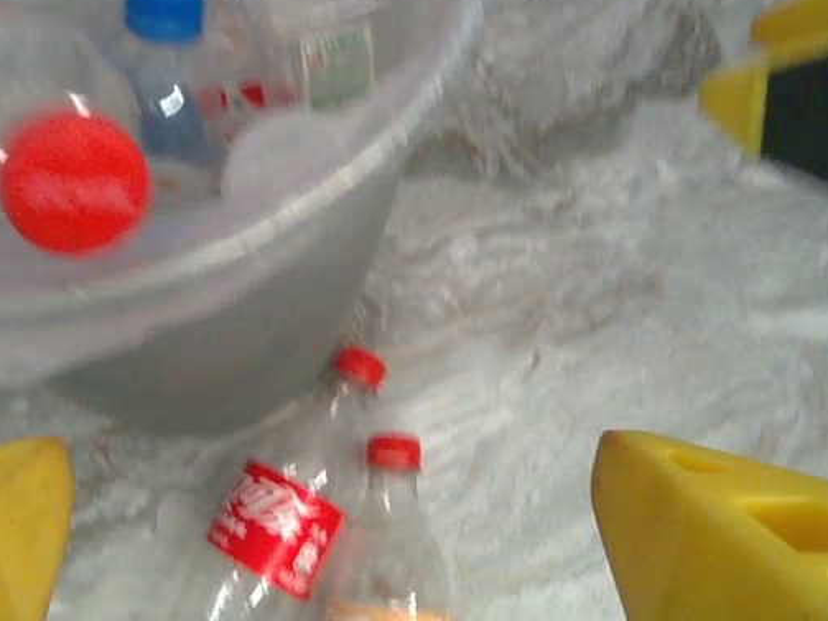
Input: Sliding the camera sideways to centre the blue-capped bottle near (157, 53), which way should it move, left or right?
(A) right (B) left
Output: (B)
Input: Suppose a half-photo thumbnail must include the blue-capped bottle near (157, 53). Which half, left or right, should it show?
(A) left (B) right
Output: (A)
Input: To shove the blue cap near (165, 2) toward the middle of the image, which side of it do you press on, right or left?
(A) right (B) left
Output: (B)
